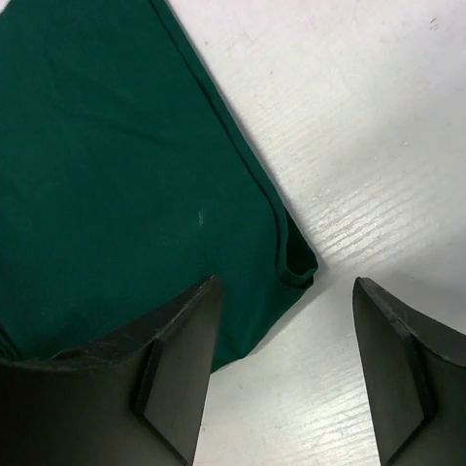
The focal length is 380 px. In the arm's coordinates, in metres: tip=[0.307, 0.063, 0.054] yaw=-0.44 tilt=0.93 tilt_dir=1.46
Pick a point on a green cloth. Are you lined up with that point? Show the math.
Green cloth: at (126, 191)
Where the gripper would land if lowered straight down: (319, 268)
Offset right in the picture ~ -0.127 m
Offset up in the picture ~ 0.043 m
Picture right, in the arm's axes = (cos(yaw), sin(yaw)) = (cos(-0.44), sin(-0.44)) = (0.905, -0.426)
Picture up, in the arm's axes = (-sin(yaw), cos(yaw)) = (0.426, 0.905)
Move = offset right * picture right + offset up * picture up = -0.127 * (0.905, -0.426) + 0.043 * (0.426, 0.905) = (-0.097, 0.093) m
Goal = tip + move = (0.307, 0.063) + (-0.097, 0.093) = (0.210, 0.156) m
Length of the move = sqrt((-0.097)**2 + 0.093**2) = 0.134 m
Lined up (within 0.02 m)? 0.134 >= 0.02, so no
